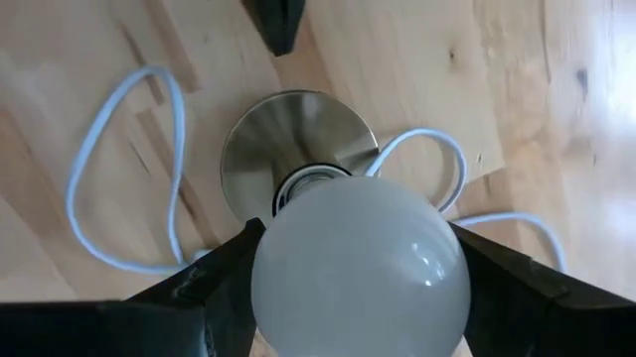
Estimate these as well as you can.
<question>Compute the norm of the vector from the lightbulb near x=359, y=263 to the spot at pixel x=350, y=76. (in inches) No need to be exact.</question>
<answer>6in</answer>
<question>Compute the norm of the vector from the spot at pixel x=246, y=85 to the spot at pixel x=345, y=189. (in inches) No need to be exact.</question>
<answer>5in</answer>
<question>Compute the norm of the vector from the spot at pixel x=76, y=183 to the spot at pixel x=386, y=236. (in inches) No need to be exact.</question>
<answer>8in</answer>
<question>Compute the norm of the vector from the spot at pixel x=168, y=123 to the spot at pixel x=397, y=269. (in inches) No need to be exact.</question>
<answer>7in</answer>
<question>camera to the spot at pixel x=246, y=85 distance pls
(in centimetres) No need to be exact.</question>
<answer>20cm</answer>
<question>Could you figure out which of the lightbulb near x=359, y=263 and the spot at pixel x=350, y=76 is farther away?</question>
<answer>The spot at pixel x=350, y=76</answer>
